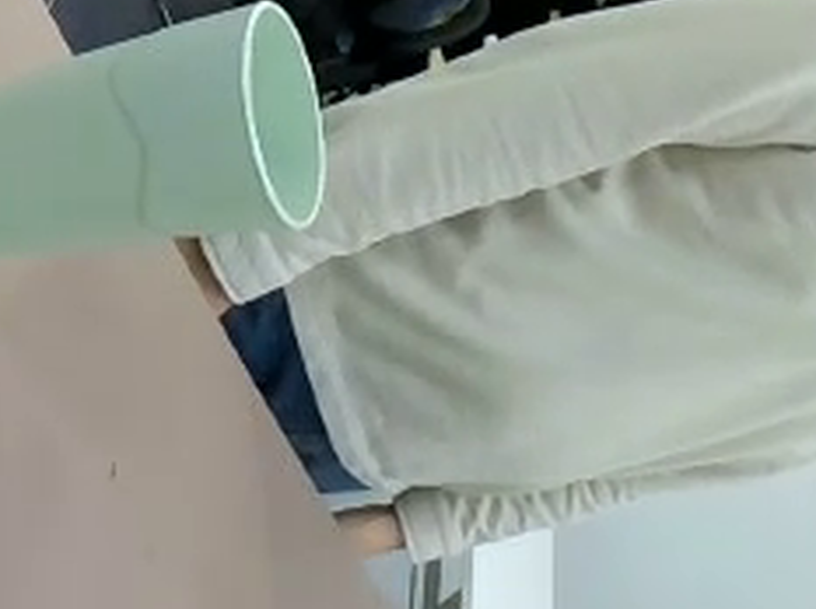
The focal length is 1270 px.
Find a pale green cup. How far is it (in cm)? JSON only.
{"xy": [176, 131], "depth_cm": 43.4}
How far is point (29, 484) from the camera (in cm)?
56.1
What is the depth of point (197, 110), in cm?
43.0
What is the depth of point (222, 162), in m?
0.43
